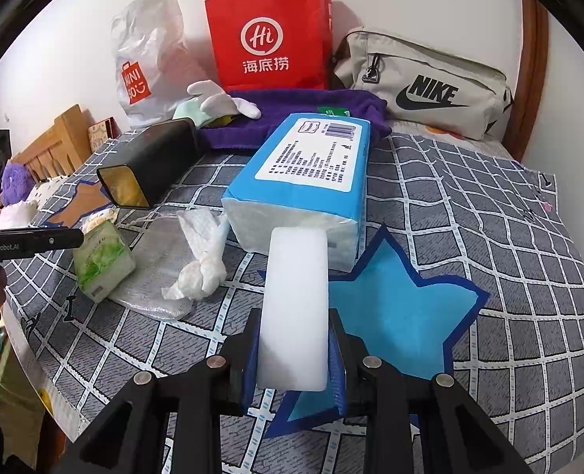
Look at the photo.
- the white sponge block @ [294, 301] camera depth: 0.09 m
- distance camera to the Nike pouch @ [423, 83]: 0.32 m
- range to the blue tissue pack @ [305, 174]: 0.16 m
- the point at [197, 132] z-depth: 0.29 m
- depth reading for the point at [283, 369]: 0.08 m
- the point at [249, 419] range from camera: 0.11 m
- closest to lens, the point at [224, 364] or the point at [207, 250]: the point at [224, 364]
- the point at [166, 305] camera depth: 0.15 m
